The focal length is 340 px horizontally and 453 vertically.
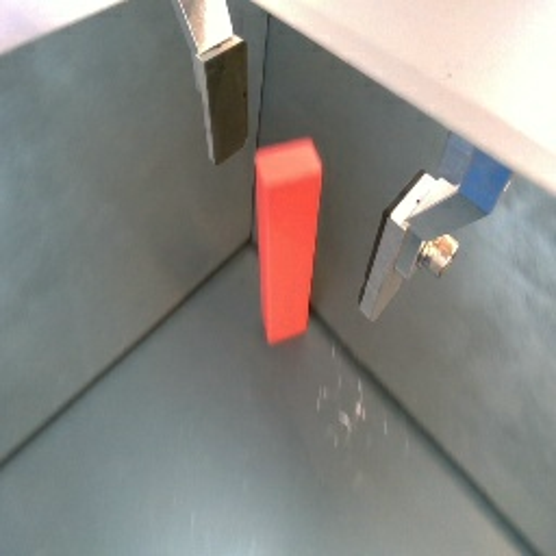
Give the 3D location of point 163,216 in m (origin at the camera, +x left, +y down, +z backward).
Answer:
(0.106, -0.048, -0.335)

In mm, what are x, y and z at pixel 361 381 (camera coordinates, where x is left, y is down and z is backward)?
(-84, 70, -316)

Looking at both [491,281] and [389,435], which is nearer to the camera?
[491,281]

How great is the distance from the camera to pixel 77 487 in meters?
0.275

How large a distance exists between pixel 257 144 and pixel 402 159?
16.2 cm

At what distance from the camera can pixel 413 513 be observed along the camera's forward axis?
0.265 meters

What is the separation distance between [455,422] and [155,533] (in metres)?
0.246

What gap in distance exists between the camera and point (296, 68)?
1.191ft

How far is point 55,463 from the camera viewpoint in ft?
0.928

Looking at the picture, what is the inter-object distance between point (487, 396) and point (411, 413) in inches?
2.32

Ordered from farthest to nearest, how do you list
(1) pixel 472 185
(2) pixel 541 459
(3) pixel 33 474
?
(3) pixel 33 474 → (2) pixel 541 459 → (1) pixel 472 185

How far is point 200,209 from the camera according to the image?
0.354 meters

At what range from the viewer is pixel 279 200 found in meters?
0.226

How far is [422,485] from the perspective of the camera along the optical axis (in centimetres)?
27.4

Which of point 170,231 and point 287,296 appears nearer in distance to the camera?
point 287,296

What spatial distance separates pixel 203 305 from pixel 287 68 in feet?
0.697

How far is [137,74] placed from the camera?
318 millimetres

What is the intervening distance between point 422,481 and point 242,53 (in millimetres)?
272

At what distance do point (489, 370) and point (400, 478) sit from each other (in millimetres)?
96

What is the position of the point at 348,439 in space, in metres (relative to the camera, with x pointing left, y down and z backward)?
(-0.066, 0.103, -0.292)

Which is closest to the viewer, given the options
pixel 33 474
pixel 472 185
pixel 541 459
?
pixel 472 185

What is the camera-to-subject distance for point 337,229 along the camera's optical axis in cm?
33.1

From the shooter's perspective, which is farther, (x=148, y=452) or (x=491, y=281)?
(x=148, y=452)
